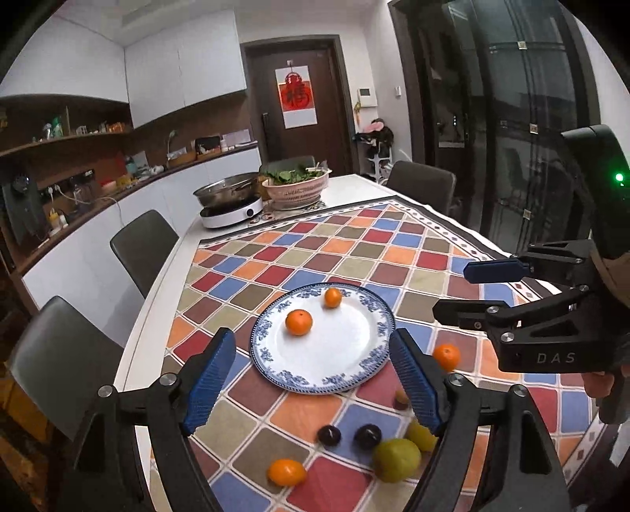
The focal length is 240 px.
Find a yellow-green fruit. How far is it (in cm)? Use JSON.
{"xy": [397, 459], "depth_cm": 15.3}
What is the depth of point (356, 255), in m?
0.529
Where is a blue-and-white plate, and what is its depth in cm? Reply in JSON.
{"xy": [344, 349], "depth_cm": 32.3}
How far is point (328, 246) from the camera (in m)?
0.585
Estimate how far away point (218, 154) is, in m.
1.713
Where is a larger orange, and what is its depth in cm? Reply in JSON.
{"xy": [298, 322], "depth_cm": 34.4}
